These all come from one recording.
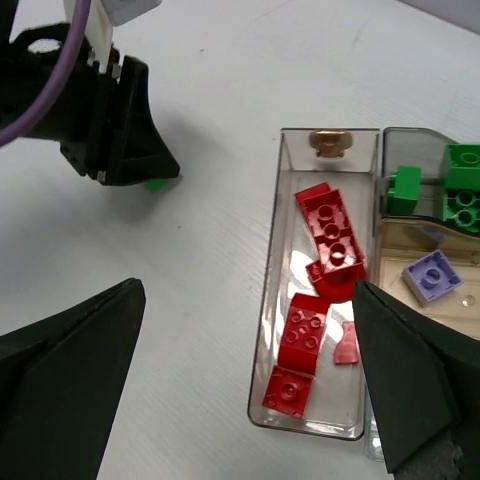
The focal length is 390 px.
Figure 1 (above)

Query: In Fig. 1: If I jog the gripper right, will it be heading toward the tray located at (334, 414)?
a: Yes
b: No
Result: a: Yes
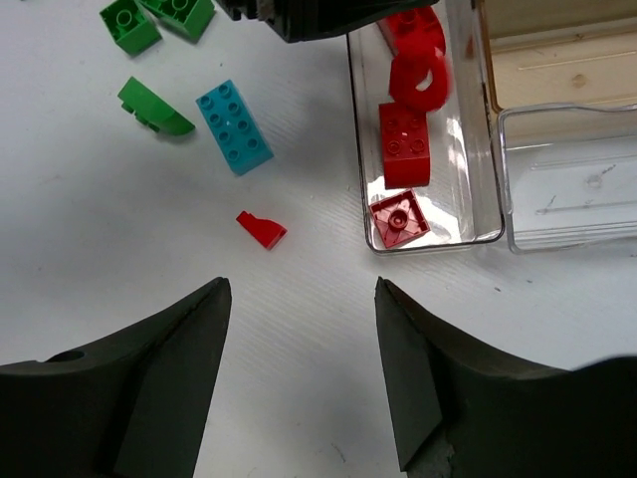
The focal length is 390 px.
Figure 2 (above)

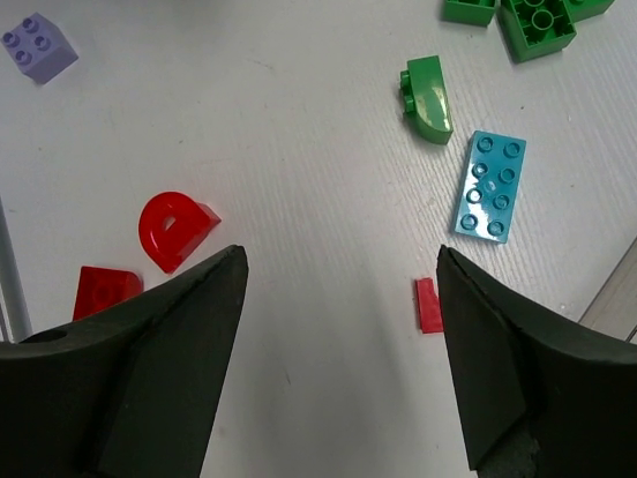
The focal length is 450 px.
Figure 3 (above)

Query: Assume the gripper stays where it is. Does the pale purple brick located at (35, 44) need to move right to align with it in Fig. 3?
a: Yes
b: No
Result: a: Yes
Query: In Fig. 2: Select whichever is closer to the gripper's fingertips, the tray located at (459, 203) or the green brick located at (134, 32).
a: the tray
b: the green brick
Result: a: the tray
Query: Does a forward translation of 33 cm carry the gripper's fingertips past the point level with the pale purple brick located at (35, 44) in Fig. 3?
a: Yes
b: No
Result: a: Yes
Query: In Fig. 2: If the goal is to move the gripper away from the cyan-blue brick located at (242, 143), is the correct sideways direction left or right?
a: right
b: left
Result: a: right
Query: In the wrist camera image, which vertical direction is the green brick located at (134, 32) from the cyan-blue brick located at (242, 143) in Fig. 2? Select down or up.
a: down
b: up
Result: b: up
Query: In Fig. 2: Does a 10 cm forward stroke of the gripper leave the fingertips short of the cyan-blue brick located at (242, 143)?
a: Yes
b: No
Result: a: Yes
